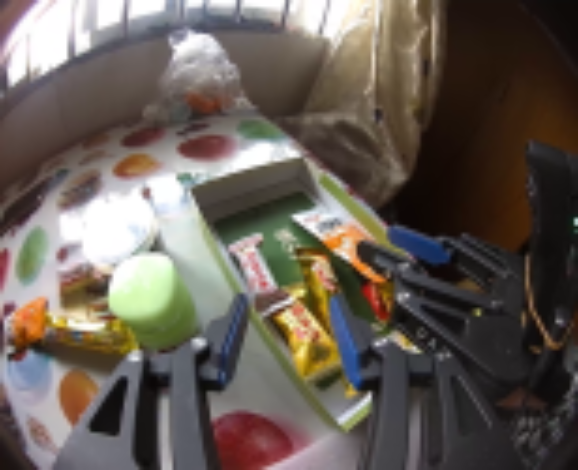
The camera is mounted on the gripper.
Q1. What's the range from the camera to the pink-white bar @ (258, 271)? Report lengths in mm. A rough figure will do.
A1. around 174 mm

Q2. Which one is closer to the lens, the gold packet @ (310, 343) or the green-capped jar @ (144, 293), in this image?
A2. the green-capped jar

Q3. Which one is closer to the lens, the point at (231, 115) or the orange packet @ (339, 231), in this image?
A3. the orange packet @ (339, 231)

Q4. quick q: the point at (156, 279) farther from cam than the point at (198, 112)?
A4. nope

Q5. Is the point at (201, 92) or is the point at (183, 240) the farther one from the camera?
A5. the point at (201, 92)

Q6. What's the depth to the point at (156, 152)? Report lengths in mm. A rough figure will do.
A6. around 296 mm

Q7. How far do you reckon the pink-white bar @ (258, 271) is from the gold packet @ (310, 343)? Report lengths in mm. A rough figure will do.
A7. around 69 mm

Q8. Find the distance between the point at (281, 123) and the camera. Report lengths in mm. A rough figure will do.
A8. around 595 mm

